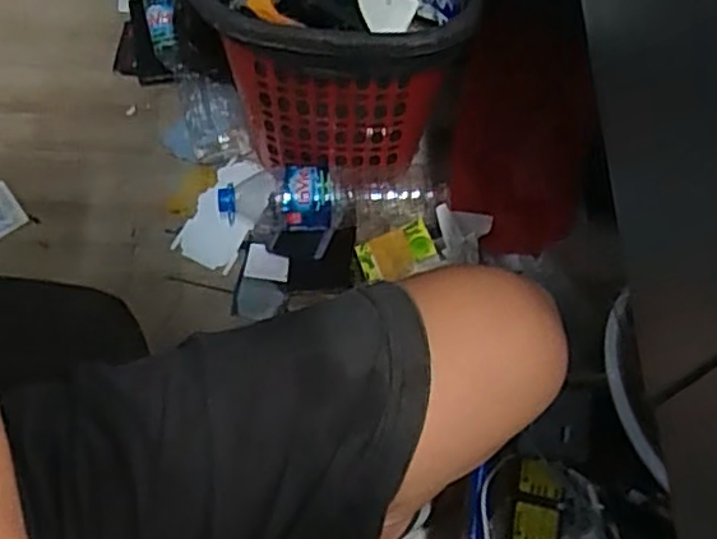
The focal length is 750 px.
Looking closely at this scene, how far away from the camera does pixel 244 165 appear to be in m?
1.070

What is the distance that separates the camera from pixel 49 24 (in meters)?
1.164

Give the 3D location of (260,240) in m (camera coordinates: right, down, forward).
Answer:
(-0.131, -0.039, 1.005)

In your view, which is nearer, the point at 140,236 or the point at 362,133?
the point at 362,133

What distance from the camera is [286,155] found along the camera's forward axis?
984mm

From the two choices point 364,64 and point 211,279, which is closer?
point 364,64

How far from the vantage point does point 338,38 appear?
0.727 m

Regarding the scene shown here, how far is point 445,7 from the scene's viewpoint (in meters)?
0.819

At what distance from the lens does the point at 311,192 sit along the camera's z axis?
3.142 feet

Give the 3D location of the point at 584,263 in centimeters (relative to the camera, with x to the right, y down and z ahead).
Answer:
(26.9, -0.7, 88.8)

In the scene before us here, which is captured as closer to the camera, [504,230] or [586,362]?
[586,362]

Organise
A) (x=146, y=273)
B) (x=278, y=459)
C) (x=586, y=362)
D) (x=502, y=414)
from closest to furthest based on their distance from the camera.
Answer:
(x=278, y=459) < (x=502, y=414) < (x=586, y=362) < (x=146, y=273)

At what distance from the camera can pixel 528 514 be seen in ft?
2.259

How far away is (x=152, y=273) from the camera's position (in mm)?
1005

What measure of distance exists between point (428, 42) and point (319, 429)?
455 millimetres

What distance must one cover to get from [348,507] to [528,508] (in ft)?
1.057

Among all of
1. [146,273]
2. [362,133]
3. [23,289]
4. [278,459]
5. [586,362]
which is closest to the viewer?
[278,459]

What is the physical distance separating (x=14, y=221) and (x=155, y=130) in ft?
0.757

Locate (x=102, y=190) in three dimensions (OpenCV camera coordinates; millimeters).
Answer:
(-356, -109, 1043)

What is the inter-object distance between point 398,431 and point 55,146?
2.790 ft

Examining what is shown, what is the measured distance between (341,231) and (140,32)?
0.446m

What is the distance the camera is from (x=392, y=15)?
781 millimetres
